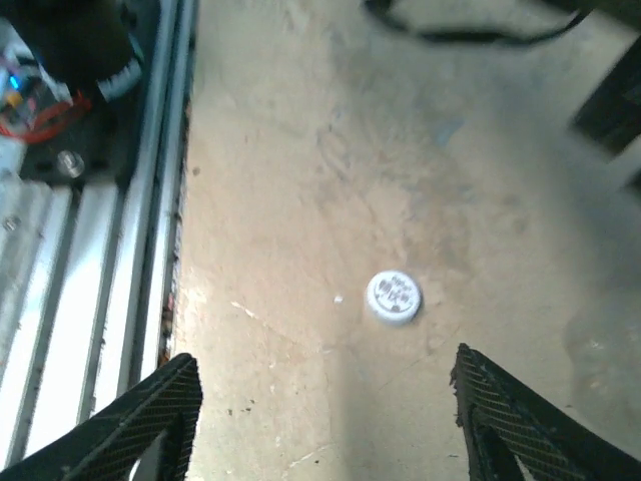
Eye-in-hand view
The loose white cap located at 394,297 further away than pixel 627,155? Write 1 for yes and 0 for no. 0
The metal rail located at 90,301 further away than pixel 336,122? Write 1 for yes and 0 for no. 0
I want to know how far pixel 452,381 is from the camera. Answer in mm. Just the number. 204
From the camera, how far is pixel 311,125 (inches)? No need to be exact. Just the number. 11
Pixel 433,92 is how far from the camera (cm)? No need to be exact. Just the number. 30
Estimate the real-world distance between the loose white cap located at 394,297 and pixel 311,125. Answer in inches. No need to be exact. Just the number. 5
